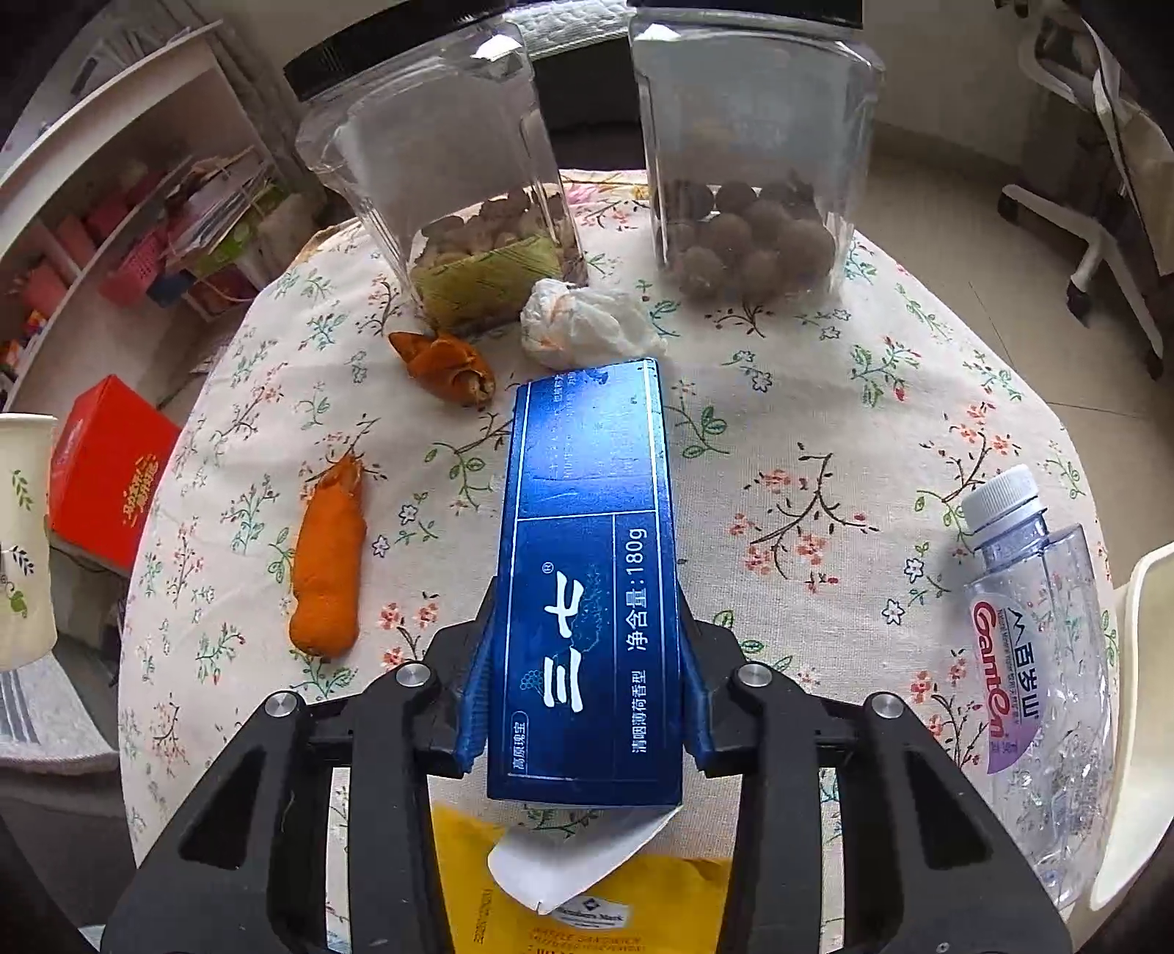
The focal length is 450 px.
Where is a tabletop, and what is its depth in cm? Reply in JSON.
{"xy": [844, 412], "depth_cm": 16.2}
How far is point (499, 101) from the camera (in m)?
0.120
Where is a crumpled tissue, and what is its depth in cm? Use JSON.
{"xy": [588, 327], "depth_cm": 15.7}
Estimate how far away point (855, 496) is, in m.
0.148
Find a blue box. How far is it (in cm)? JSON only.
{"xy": [591, 580], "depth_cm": 9.5}
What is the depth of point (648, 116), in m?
0.130
